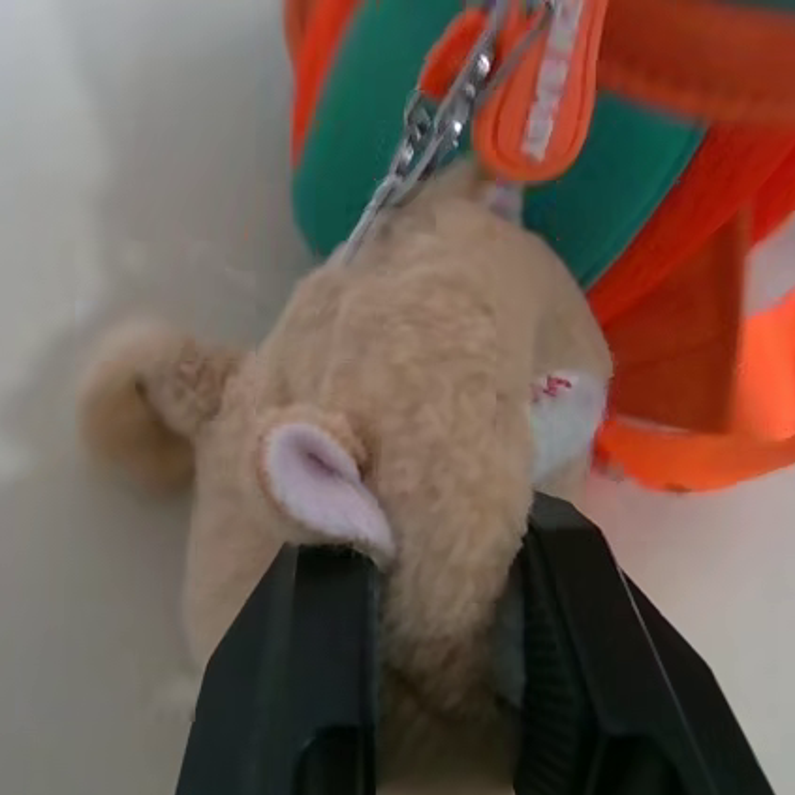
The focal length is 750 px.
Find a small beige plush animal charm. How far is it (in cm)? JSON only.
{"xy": [427, 376], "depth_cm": 7.9}
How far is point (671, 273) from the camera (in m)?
0.13
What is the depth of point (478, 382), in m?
0.08
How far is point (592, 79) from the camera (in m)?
0.09
